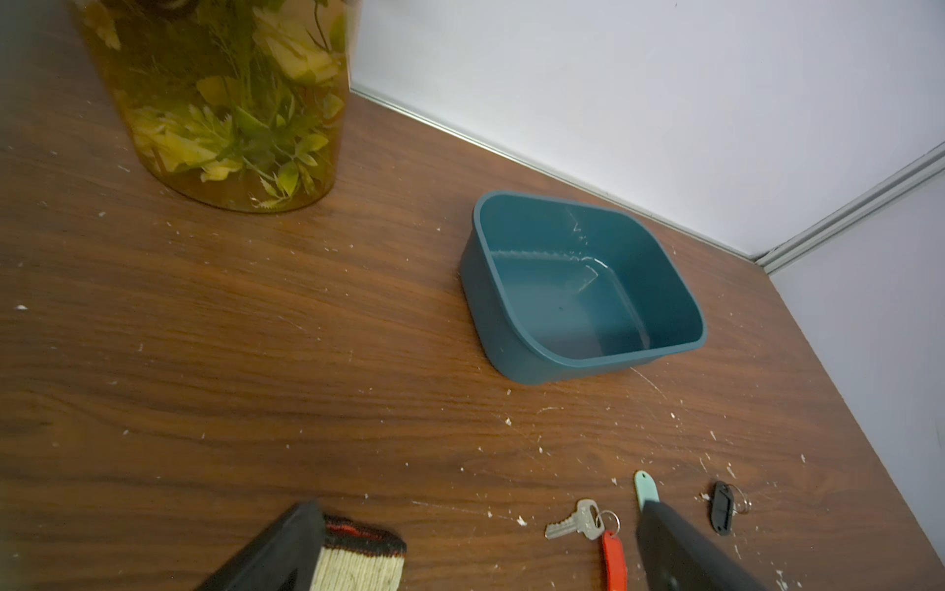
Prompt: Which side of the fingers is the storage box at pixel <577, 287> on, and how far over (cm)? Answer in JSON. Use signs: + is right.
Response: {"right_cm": 12.3}

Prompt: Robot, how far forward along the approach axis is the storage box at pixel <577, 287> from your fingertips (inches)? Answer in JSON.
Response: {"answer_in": 11.8}

